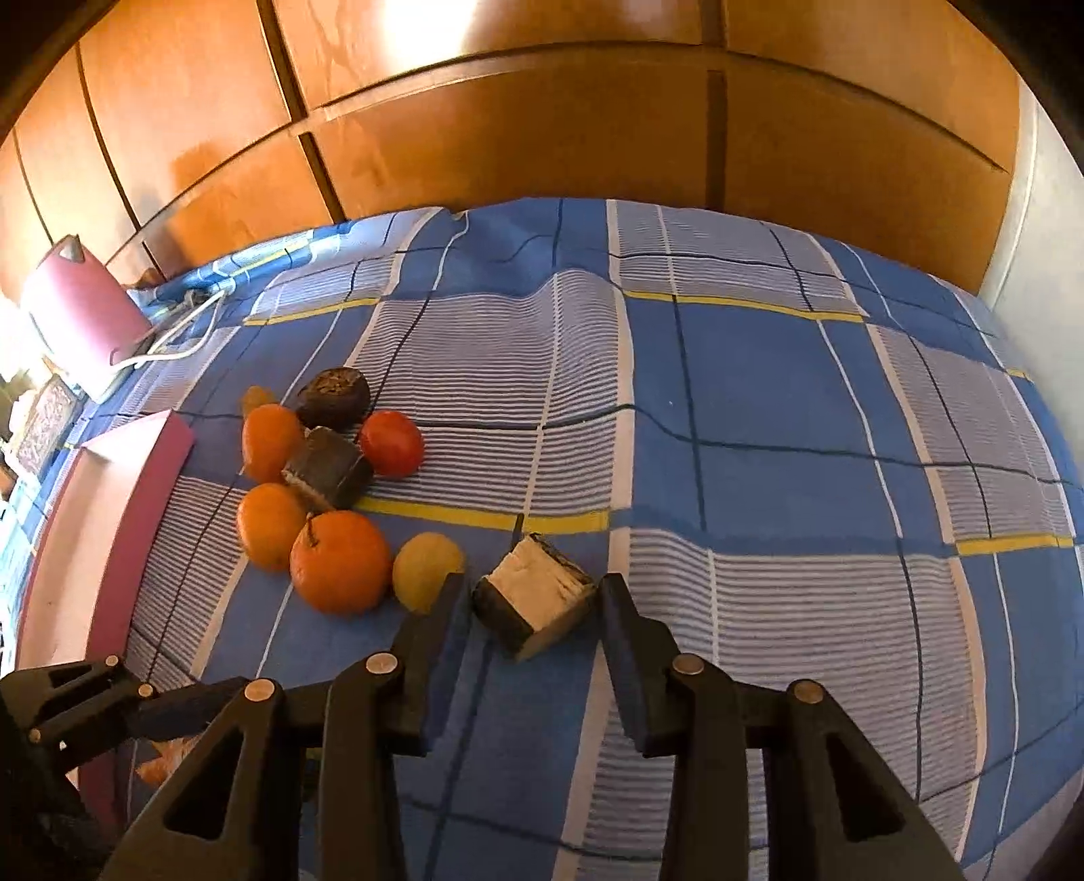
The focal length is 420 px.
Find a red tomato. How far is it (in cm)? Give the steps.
Location: (389, 438)
Endpoints: (368, 460), (417, 427)
Apparent span = √((417 - 368)² + (460 - 427)²) = 59 px
Real span ≈ 2.4 cm
Distance from the camera = focal length × real span / apparent span = 420 × 2.4 / 59 = 17.1 cm
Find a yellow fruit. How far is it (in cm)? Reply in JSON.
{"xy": [427, 558], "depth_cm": 13.2}
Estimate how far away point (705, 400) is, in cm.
17.8
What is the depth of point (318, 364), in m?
0.241
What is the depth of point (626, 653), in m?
0.086
